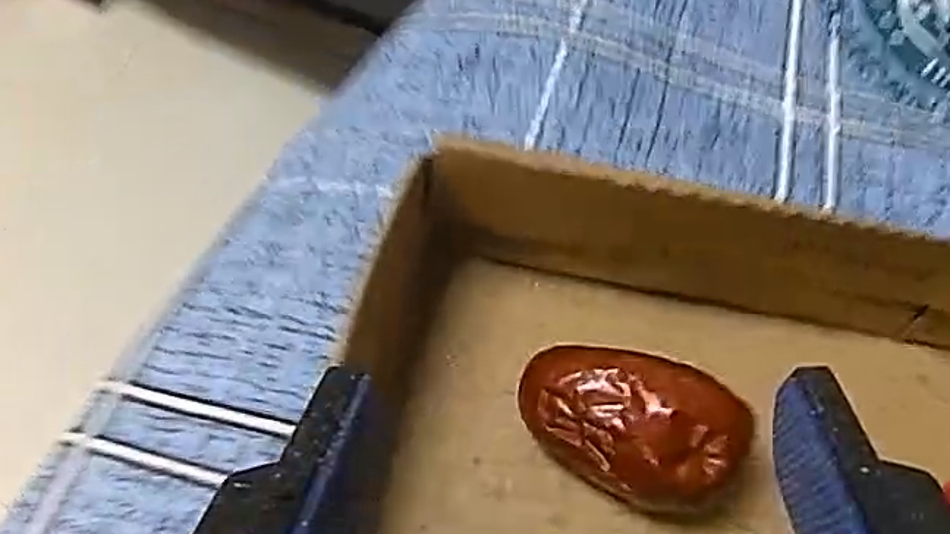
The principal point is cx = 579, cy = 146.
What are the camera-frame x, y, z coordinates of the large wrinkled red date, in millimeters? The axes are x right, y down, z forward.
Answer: (14, 53, 166)
